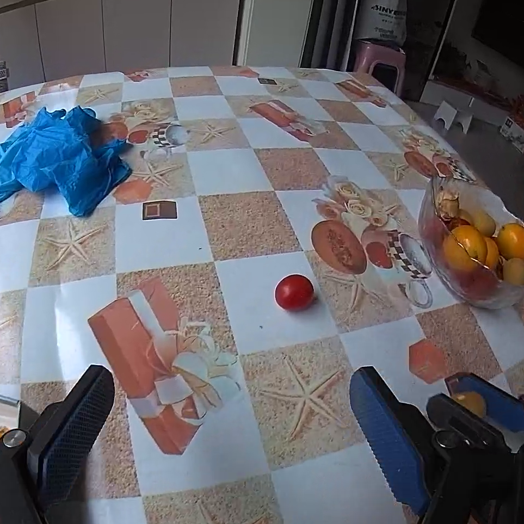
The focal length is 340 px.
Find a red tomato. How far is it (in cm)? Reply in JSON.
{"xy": [294, 291], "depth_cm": 19.5}
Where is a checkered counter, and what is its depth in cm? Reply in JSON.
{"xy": [260, 210], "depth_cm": 25.2}
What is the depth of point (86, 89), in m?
0.370
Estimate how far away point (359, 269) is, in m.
0.228
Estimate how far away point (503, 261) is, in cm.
21.1
